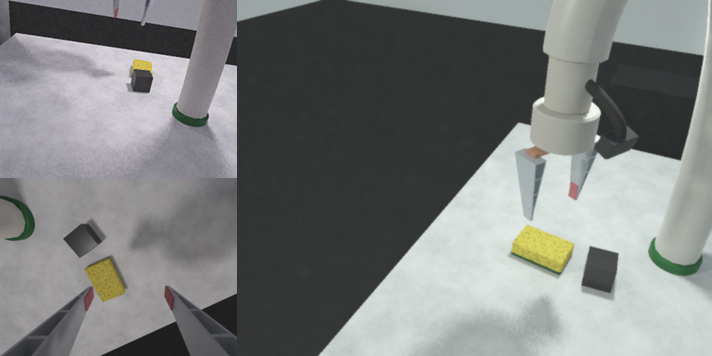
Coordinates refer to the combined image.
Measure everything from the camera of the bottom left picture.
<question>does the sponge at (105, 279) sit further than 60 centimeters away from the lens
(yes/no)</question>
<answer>no</answer>
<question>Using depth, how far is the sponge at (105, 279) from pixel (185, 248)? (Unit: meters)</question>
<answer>~0.209 meters</answer>
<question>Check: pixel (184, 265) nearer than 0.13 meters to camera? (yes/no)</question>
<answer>no</answer>
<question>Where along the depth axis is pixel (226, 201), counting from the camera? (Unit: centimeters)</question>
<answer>The depth is 24.9 centimeters.</answer>
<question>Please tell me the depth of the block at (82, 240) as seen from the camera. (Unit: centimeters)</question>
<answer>25.2 centimeters or so.</answer>
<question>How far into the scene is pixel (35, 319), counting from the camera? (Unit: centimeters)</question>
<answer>38.4 centimeters, roughly.</answer>
